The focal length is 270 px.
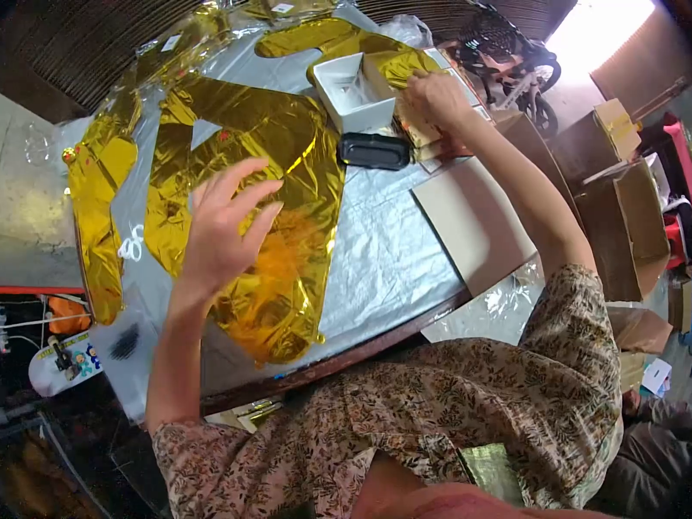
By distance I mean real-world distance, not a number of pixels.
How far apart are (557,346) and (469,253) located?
0.680ft

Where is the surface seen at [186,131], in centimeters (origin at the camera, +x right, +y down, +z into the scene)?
(-32.5, -26.5, 43.1)

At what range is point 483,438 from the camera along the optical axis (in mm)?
181

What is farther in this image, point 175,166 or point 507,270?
point 175,166

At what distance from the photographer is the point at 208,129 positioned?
1.394 ft

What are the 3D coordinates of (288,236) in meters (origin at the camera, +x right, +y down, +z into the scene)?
(-0.090, -0.036, 0.406)

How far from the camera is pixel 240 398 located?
346mm

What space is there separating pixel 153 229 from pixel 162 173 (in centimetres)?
11.8

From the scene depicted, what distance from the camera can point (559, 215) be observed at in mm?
246

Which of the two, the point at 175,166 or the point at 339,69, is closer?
the point at 339,69

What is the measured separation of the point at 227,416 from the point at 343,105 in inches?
42.91

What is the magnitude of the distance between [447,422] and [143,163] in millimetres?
694

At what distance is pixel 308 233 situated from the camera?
404 millimetres

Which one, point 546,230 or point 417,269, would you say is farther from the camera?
point 417,269

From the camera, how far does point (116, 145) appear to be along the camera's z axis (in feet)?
1.314

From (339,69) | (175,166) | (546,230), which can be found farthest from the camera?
(175,166)

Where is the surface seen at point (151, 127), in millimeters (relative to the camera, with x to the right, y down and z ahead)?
(-429, -298, 424)

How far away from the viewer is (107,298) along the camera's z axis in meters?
0.408

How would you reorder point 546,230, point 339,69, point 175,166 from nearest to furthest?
1. point 546,230
2. point 339,69
3. point 175,166

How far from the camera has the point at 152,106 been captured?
420 millimetres

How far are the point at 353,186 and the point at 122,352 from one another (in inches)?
22.22

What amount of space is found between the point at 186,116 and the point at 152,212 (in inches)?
8.39

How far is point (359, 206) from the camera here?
1.337 ft
